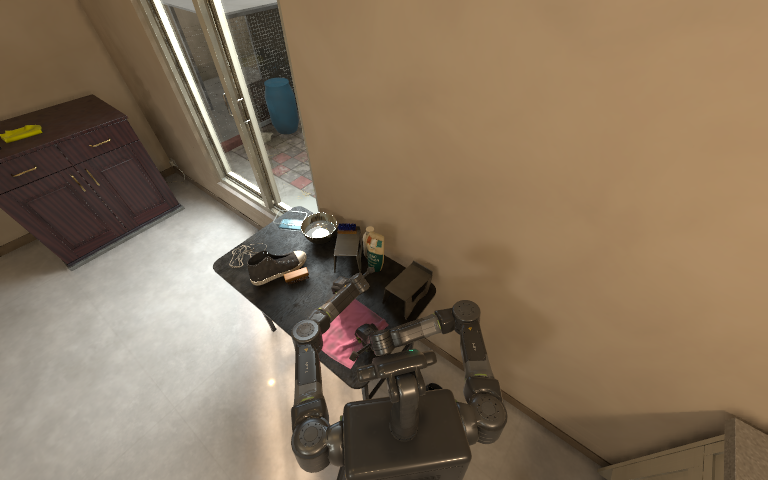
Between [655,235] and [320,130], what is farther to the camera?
[320,130]

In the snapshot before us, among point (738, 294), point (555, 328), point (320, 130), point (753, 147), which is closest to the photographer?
point (753, 147)

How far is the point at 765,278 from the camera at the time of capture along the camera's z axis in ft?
2.403

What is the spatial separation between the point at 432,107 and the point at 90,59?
2.992 m

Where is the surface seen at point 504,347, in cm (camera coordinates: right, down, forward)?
(59.3, 52.9, 153.8)

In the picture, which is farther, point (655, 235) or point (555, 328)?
point (555, 328)

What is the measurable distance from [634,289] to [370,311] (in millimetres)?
953

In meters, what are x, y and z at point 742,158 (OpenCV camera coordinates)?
(0.732, -0.166, 0.639)

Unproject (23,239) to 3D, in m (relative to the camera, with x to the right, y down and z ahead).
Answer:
(-2.987, -0.004, 2.590)

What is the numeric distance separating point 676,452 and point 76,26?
13.970 feet

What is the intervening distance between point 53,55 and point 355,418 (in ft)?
10.826

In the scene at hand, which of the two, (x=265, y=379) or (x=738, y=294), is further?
(x=265, y=379)

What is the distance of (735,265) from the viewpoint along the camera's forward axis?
2.473 feet

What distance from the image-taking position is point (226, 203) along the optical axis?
9.454ft

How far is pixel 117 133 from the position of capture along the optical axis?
2288 mm

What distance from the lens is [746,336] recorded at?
83.2 cm

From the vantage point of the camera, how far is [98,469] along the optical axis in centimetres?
159.2

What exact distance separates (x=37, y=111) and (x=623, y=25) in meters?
3.512

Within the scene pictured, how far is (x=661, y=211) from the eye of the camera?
2.567ft

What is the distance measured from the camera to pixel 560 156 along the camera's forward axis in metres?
0.853

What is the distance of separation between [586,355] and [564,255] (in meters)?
0.496

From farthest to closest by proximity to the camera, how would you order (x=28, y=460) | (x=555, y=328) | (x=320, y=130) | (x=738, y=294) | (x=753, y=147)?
(x=28, y=460) > (x=320, y=130) > (x=555, y=328) > (x=738, y=294) > (x=753, y=147)

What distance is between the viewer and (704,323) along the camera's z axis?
0.879 meters
